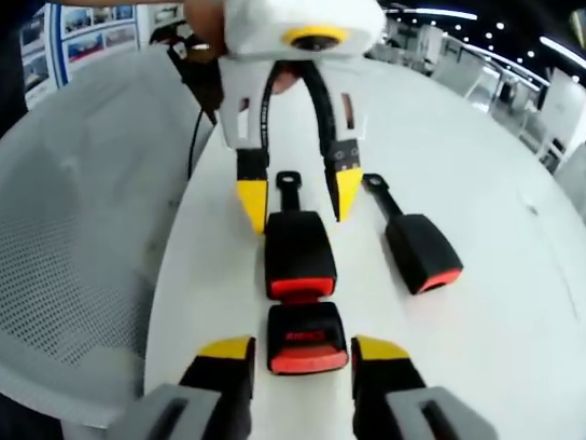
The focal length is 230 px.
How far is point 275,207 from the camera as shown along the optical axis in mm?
227

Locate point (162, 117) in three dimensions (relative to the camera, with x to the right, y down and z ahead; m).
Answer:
(-0.175, -0.143, 0.250)

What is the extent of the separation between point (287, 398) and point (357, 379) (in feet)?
0.224

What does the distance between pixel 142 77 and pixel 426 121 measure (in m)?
0.567

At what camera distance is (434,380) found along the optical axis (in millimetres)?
116

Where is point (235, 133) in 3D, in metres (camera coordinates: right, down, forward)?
(-0.036, -0.055, 0.134)

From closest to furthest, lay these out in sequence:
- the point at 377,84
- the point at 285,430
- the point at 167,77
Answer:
the point at 285,430 < the point at 167,77 < the point at 377,84

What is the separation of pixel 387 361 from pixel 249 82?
0.163 metres

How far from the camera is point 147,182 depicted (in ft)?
0.709

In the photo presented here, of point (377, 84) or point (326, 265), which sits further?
point (377, 84)

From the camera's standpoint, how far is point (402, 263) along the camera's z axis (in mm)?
175

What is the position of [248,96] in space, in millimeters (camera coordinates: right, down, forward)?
(-27, -76, 124)

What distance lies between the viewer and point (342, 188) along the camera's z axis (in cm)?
16.5

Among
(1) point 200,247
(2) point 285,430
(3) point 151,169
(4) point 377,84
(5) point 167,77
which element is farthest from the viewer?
(4) point 377,84

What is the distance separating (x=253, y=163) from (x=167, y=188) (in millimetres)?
161

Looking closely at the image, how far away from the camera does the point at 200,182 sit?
0.252 metres

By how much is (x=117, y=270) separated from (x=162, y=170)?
0.136 metres

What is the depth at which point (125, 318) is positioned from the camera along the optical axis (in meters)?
0.141

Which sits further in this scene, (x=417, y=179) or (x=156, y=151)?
(x=417, y=179)

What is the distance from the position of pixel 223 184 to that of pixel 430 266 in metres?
0.222

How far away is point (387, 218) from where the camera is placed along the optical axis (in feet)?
0.715

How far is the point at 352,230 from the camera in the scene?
0.211 metres
